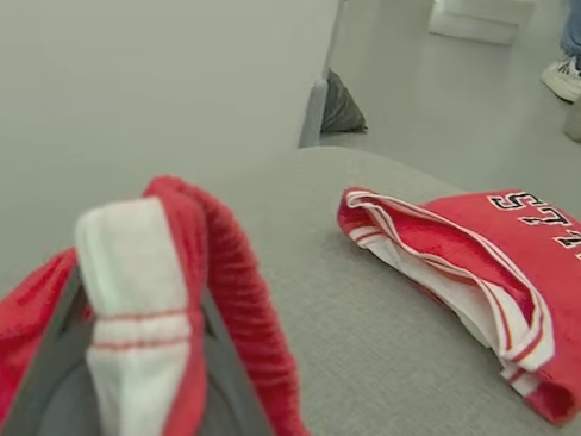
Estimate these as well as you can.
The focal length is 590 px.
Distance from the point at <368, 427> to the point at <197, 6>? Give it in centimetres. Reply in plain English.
The point at <197, 6> and the point at <368, 427> are 67.4 centimeters apart.

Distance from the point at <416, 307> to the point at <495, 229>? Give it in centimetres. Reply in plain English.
The point at <495, 229> and the point at <416, 307> are 9.9 centimeters apart.

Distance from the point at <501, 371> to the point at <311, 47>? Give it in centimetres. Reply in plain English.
The point at <311, 47> and the point at <501, 371> are 82.8 centimeters apart.

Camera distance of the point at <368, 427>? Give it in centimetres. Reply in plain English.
The distance between the camera and the point at <368, 427> comes out to 32.8 centimeters.

